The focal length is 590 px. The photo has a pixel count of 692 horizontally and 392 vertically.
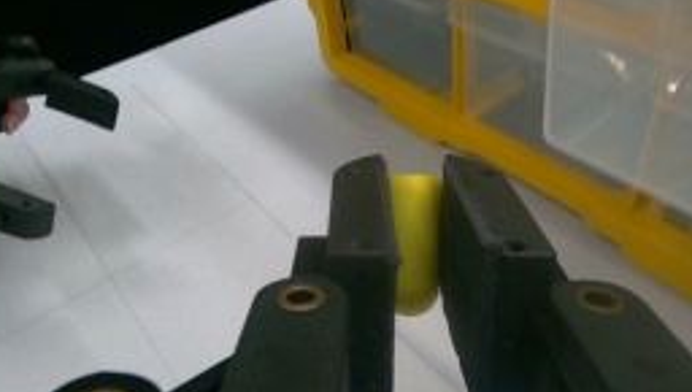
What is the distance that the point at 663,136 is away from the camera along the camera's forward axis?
0.153 m

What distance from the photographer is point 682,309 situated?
0.268 meters

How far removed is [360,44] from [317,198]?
0.443 ft

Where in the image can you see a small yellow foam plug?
(412,241)

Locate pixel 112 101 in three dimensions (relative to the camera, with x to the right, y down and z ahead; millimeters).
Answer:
(-133, -54, 337)

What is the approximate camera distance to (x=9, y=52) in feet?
1.082

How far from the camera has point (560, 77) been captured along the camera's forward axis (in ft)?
0.551

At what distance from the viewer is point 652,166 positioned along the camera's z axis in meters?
0.159

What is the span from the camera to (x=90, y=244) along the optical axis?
0.352m

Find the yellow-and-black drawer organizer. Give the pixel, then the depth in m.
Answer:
[385, 4], 0.378 m

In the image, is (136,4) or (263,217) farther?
(136,4)

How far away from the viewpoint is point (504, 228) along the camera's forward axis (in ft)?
0.264

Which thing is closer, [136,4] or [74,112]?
[74,112]

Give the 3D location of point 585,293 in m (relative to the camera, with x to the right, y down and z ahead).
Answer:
(0.029, 0.012, 0.072)

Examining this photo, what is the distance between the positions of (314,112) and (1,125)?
198 mm

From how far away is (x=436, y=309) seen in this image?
287mm

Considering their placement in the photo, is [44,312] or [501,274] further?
[44,312]

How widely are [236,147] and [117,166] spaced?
0.082m

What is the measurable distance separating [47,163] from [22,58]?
0.336ft
